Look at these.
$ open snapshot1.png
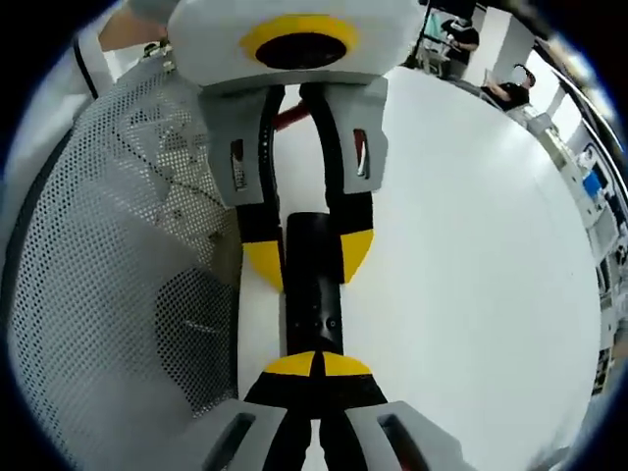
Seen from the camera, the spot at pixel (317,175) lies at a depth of 19.5 centimetres.
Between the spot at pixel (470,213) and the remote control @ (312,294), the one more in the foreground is the remote control @ (312,294).
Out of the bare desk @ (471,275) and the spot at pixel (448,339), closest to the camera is the spot at pixel (448,339).
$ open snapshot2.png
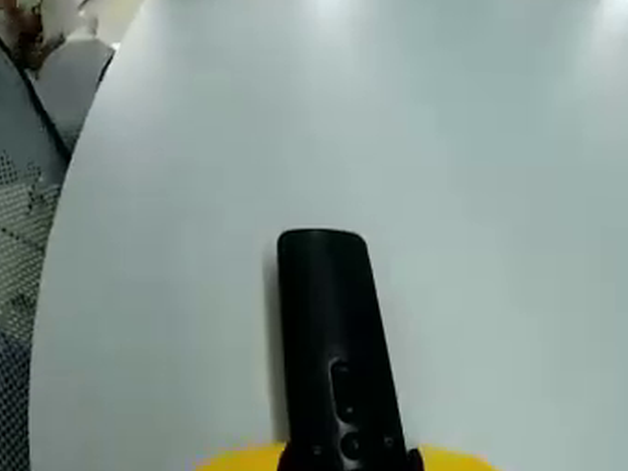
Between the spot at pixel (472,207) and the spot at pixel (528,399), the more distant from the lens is the spot at pixel (472,207).
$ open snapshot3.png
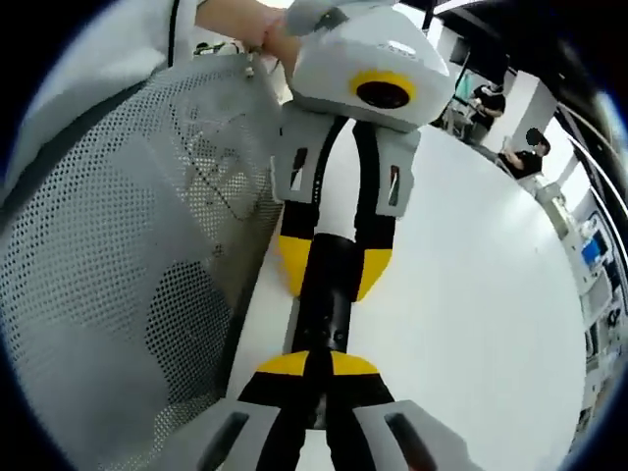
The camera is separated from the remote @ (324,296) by 15.4 centimetres.
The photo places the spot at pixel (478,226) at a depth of 26.3 centimetres.
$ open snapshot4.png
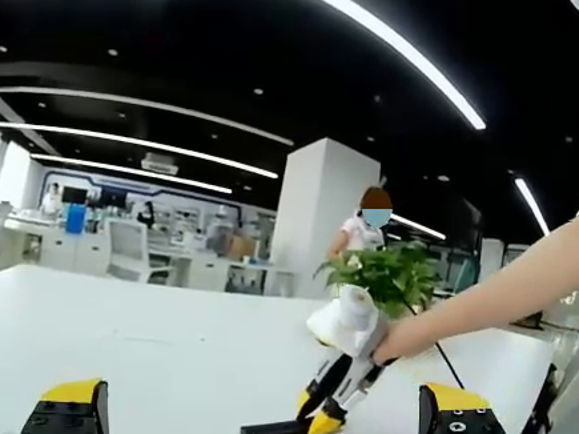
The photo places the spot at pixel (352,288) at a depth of 29.2 centimetres.
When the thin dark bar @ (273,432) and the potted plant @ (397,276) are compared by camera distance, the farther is the potted plant.
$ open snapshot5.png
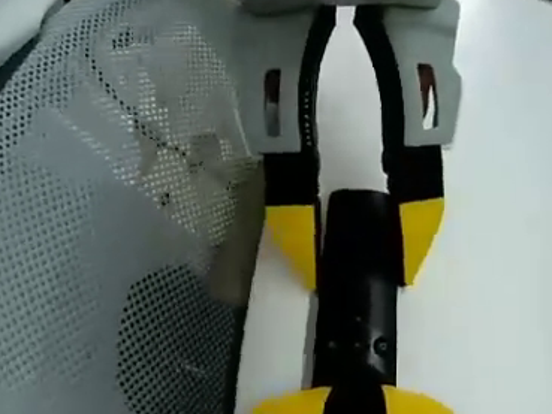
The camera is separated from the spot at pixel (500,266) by 14.3 centimetres.
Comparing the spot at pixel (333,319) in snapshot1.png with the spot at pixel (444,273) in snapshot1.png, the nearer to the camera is the spot at pixel (333,319) in snapshot1.png.
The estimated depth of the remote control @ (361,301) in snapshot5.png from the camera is 14.5 centimetres.
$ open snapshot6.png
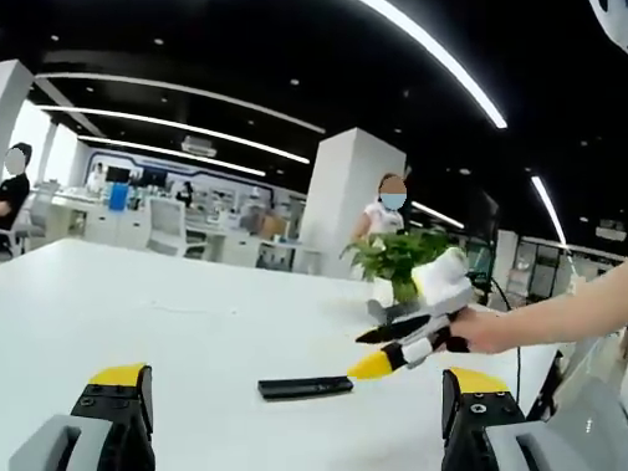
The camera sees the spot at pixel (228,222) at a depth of 335.1 centimetres.
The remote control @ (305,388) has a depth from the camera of 34.4 centimetres.
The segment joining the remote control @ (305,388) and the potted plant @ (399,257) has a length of 53.9 centimetres.
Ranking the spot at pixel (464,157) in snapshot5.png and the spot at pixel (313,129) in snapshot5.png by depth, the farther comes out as the spot at pixel (464,157) in snapshot5.png.
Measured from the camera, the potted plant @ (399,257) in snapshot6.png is 77.9 centimetres away.
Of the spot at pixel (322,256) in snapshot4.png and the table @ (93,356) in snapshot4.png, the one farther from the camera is the spot at pixel (322,256) in snapshot4.png.
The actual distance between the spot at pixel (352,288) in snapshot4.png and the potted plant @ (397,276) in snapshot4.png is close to 50.8 centimetres.
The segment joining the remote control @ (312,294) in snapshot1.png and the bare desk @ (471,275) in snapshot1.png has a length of 15.7 centimetres.
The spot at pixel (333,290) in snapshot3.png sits 15.8 centimetres from the camera.
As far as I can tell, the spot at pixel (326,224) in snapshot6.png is 344.3 centimetres from the camera.
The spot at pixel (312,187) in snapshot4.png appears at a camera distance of 346.8 centimetres.
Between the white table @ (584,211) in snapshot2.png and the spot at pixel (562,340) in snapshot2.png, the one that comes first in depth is the spot at pixel (562,340) in snapshot2.png.
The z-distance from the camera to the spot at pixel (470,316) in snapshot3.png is 17.3 centimetres.
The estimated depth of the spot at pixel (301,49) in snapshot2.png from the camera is 28.7 centimetres.
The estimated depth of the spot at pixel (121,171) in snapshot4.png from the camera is 442.9 centimetres.
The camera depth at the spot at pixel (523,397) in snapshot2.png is 12.5 centimetres.
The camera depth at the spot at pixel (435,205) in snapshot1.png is 18.9 centimetres.
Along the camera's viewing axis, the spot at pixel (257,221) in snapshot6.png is 338.9 centimetres out.
